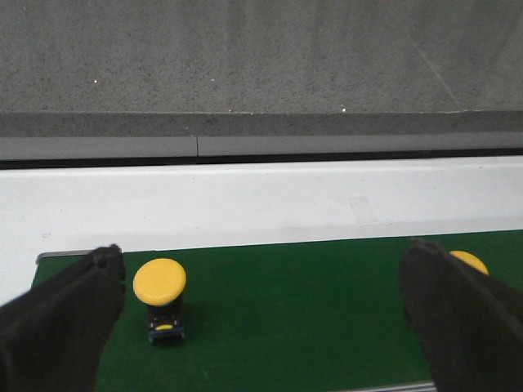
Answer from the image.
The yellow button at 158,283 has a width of 1.5 in.
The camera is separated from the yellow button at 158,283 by 11.8 in.
